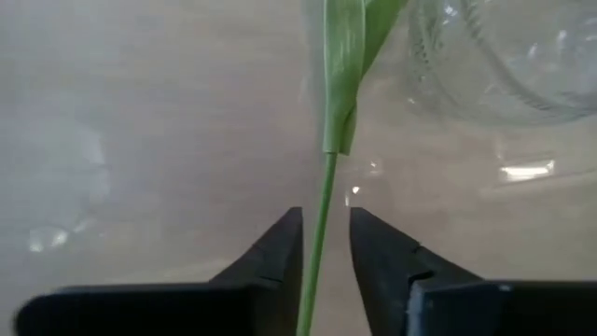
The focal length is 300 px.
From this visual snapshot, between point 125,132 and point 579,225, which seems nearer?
point 125,132

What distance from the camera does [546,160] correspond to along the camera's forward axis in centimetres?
13.9

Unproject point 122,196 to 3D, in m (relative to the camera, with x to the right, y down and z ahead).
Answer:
(-0.074, 0.012, 0.122)

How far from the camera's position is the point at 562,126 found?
139mm

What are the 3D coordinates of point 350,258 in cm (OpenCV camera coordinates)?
(2.0, 3.9, 13.1)

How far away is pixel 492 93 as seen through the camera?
13.5 centimetres

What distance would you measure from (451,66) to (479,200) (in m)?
0.061

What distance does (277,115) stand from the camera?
0.127m

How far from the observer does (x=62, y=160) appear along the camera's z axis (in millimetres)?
119

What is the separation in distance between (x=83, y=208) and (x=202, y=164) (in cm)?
5.1

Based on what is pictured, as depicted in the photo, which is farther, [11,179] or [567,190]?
[567,190]

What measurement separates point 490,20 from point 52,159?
19.4cm

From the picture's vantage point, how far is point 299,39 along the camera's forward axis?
0.126 metres

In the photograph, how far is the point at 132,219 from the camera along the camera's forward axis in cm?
12.3

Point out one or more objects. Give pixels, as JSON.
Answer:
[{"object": "clear vase", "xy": [494, 56]}]

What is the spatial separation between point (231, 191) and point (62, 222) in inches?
2.68

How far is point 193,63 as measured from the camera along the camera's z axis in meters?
0.123
